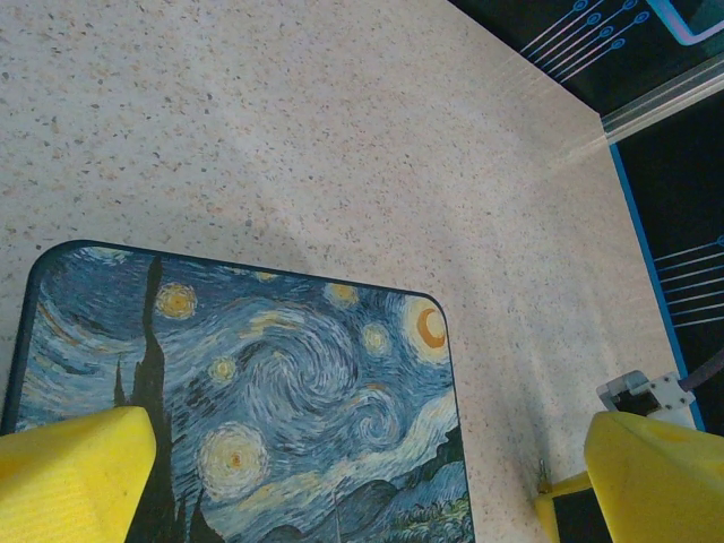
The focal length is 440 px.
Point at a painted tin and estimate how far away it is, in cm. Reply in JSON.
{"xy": [283, 396], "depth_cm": 15.8}
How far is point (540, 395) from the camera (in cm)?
39.0
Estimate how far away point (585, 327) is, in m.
0.48
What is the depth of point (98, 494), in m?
0.08
